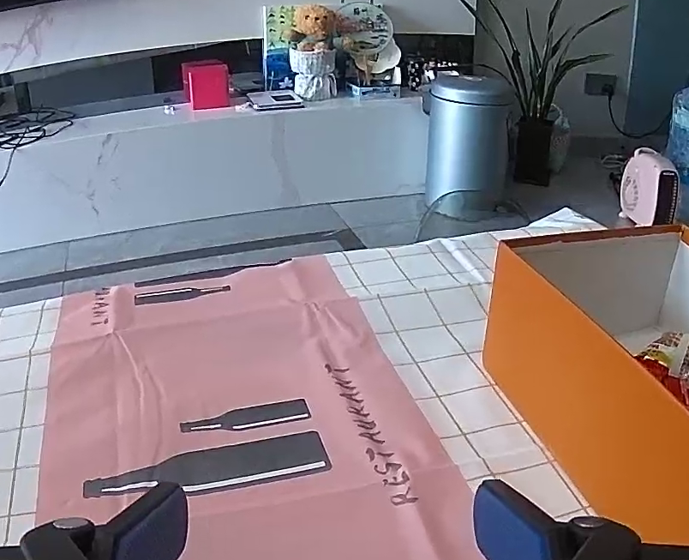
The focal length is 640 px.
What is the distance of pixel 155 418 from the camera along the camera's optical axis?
478mm

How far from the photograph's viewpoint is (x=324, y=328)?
1.935 feet

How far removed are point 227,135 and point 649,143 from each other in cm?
184.0

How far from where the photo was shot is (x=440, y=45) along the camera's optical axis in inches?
83.83

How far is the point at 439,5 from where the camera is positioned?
2.056m

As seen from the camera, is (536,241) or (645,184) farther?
(645,184)

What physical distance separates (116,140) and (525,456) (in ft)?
5.104

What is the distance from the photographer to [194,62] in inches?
75.76

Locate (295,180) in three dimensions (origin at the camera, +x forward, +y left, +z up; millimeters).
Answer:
(1921, 148, 302)

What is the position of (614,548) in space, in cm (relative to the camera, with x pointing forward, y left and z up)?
(8.7, -4.2, -4.1)

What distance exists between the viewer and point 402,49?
2.100m

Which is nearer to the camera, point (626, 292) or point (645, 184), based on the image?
point (626, 292)

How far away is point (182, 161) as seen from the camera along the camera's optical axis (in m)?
1.781

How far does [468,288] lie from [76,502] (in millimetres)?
436

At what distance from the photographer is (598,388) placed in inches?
15.22

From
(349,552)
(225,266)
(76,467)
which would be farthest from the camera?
(225,266)

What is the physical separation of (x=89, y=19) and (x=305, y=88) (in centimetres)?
70.7

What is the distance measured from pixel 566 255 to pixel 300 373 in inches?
9.73

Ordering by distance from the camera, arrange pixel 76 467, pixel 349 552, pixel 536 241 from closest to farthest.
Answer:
pixel 349 552, pixel 76 467, pixel 536 241

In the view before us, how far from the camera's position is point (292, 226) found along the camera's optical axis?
1.839 meters

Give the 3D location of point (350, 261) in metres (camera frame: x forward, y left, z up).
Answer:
(0.715, -0.006, 0.020)

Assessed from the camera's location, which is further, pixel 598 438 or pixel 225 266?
pixel 225 266

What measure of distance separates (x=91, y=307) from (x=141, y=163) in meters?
1.217
